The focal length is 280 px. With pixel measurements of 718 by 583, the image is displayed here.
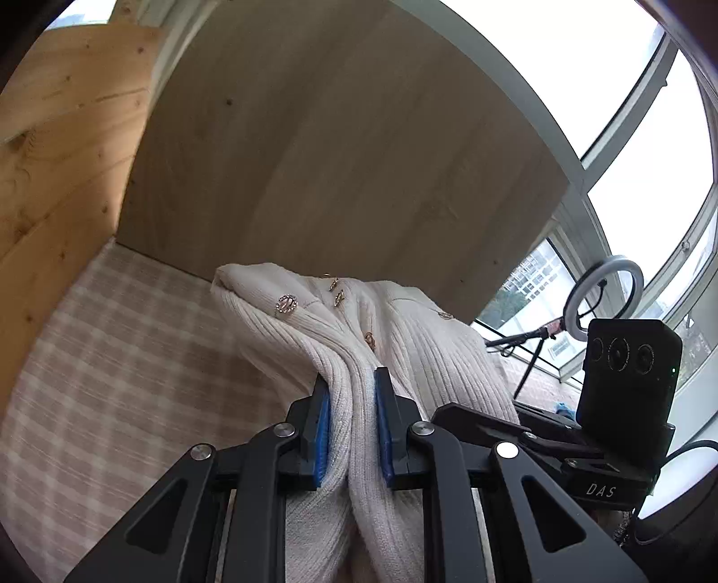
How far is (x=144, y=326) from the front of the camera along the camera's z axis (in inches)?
8.77

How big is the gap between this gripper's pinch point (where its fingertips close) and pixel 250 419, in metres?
0.167

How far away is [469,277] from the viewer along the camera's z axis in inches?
14.29

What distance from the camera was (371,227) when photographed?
0.298m

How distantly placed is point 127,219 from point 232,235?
14.9cm

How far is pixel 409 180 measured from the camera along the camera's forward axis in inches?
10.61

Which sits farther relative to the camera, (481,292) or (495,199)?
(481,292)

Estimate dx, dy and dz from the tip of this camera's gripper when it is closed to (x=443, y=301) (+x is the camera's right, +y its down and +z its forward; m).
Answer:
(0.125, -0.036, 0.254)

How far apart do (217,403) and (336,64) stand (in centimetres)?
34.0

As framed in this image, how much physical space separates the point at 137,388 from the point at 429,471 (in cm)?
25.2

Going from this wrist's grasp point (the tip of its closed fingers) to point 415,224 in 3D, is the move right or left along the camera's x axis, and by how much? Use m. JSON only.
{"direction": "right", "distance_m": 0.068}

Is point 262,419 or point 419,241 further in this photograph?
point 419,241

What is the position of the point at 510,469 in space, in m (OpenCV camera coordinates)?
(0.038, 0.042, 0.052)

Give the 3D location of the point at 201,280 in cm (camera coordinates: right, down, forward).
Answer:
(-19.2, -2.7, 30.5)

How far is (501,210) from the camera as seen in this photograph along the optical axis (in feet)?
0.999

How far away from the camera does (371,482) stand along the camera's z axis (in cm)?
7.2

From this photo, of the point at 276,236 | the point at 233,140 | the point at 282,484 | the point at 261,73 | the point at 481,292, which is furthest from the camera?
the point at 481,292

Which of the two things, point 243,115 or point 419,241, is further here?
point 419,241

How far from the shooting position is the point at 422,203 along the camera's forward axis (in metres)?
0.289

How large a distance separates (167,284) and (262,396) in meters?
0.172

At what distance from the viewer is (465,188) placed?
283mm

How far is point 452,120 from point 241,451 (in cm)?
31.8

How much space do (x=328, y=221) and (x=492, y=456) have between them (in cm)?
26.9

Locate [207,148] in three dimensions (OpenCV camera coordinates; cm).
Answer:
(-15.0, -15.5, 21.7)

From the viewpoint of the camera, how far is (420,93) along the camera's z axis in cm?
21.3

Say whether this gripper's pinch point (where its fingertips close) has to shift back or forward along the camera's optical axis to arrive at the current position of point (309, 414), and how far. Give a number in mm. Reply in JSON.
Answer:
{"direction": "back", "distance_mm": 46}

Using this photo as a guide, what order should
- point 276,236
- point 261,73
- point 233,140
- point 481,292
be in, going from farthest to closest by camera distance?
point 481,292, point 276,236, point 233,140, point 261,73
